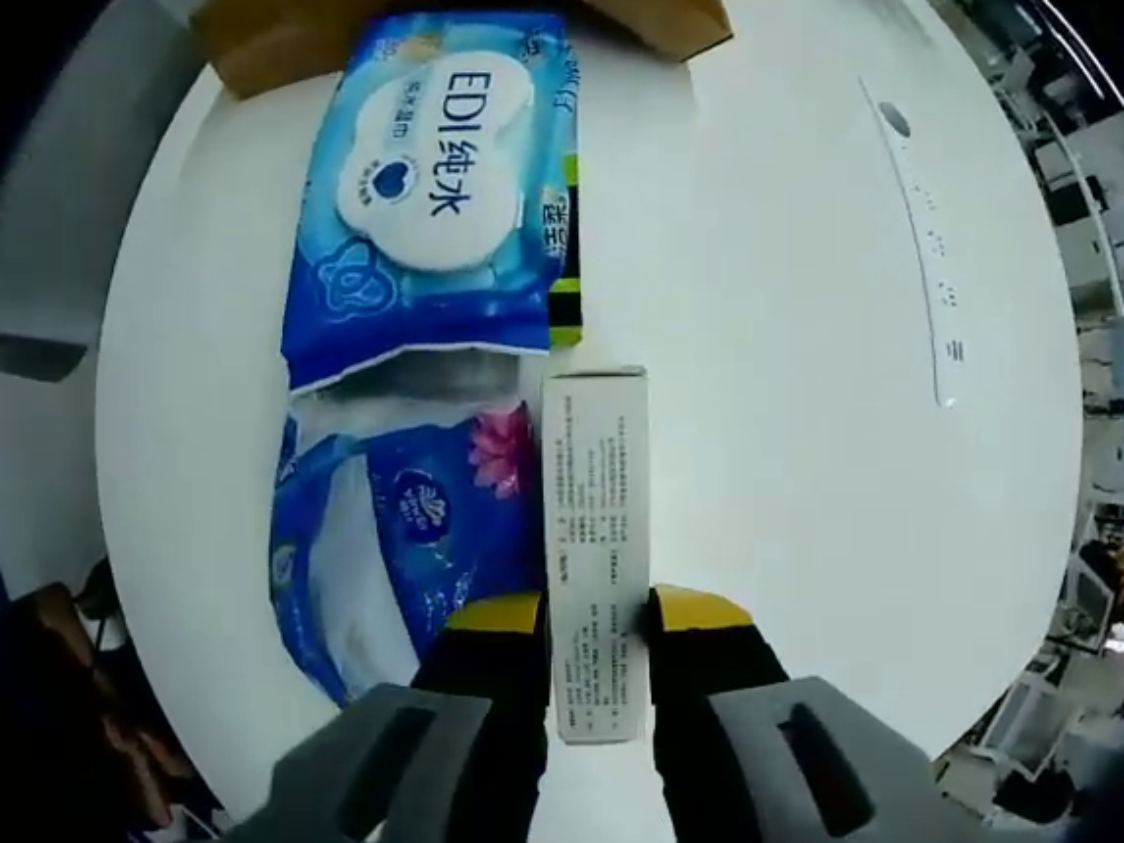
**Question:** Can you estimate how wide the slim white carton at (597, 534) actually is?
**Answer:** 2.8cm

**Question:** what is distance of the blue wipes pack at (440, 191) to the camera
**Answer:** 12.7cm

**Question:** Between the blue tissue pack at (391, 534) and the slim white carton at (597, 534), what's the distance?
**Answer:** 5.7cm

